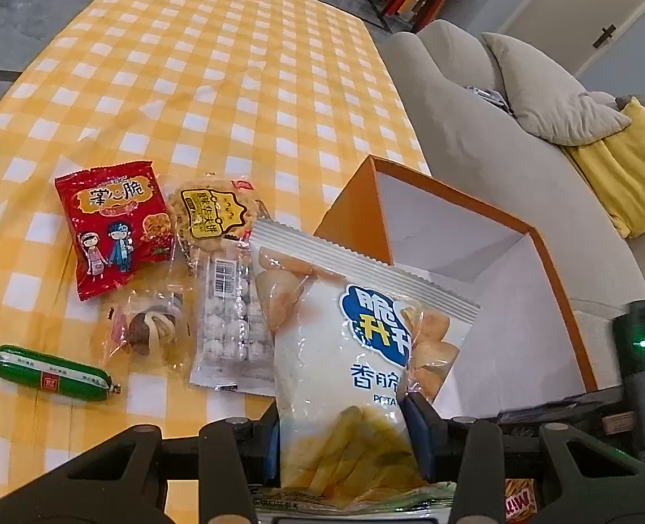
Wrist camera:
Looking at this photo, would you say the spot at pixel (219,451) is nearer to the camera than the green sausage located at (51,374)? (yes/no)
yes
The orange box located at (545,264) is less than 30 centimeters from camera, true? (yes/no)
no
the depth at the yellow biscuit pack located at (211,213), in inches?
13.1
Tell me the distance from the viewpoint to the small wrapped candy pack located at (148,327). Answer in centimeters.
25.6
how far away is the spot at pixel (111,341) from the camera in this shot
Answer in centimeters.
26.4
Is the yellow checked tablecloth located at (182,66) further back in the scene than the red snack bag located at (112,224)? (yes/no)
yes
